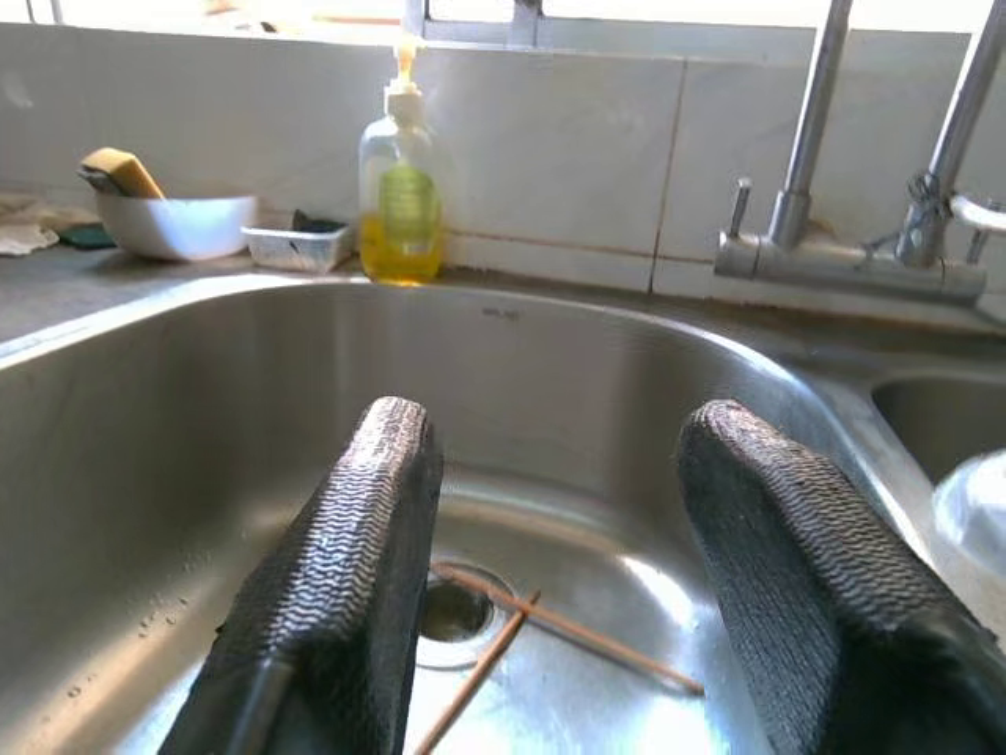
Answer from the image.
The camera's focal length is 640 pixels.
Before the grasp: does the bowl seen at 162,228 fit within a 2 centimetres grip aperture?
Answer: no
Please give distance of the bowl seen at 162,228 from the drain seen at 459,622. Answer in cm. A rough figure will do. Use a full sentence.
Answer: The bowl seen at 162,228 and the drain seen at 459,622 sit about 39 centimetres from each other.
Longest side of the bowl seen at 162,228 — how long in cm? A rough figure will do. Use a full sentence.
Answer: End to end, the bowl seen at 162,228 spans about 11 centimetres.
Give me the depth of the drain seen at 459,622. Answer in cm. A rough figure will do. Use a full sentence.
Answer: Measured from the camera, the drain seen at 459,622 is 47 centimetres away.
